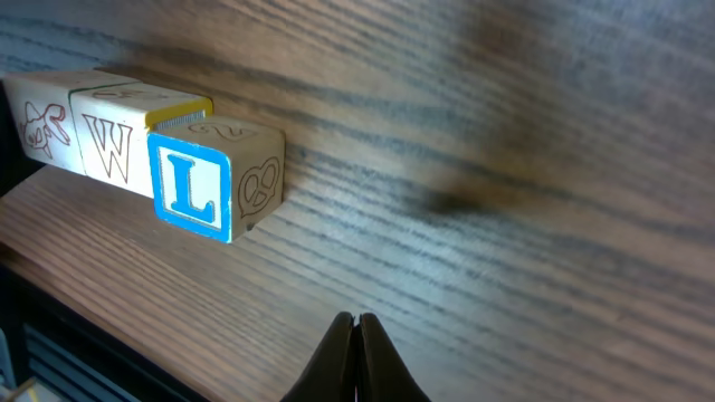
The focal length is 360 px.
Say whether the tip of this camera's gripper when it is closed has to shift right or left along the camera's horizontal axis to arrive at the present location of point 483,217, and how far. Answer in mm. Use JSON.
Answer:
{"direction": "right", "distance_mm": 40}

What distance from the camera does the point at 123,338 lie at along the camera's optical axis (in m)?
0.221

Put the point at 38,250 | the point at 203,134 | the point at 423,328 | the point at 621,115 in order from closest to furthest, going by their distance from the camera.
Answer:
the point at 621,115 < the point at 203,134 < the point at 423,328 < the point at 38,250

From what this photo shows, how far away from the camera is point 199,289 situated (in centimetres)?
17.5

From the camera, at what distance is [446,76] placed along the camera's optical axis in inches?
3.96

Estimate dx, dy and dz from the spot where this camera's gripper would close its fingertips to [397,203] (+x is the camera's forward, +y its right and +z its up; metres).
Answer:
(0.026, 0.014, 0.033)

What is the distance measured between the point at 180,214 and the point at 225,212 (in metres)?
0.018

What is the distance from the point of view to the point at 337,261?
0.456ft

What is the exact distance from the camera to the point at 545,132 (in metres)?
0.097

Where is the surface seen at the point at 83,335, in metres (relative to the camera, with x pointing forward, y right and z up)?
(0.220, -0.166, -0.084)

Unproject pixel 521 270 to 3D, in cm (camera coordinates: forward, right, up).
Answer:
(11.5, 5.3, -2.3)

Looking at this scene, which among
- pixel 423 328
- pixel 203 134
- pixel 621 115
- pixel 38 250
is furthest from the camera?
pixel 38 250

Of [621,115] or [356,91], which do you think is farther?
[356,91]

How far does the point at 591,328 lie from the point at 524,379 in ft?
0.104

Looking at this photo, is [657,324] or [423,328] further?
[423,328]

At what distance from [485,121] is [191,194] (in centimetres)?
8.9

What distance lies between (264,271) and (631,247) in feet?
0.425

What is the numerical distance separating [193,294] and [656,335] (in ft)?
0.604

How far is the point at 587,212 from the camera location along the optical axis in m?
0.102

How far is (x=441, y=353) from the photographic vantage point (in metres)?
0.139

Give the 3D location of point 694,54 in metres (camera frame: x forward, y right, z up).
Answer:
(0.081, 0.077, 0.033)

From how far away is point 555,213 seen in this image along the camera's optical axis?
105mm

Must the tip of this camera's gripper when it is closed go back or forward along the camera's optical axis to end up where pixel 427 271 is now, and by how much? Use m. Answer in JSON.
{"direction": "forward", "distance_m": 0.032}

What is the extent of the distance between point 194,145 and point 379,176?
0.185 feet

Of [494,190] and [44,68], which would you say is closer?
[494,190]

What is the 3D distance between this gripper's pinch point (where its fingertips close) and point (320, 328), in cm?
6.7

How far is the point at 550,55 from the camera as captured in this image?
3.56 inches
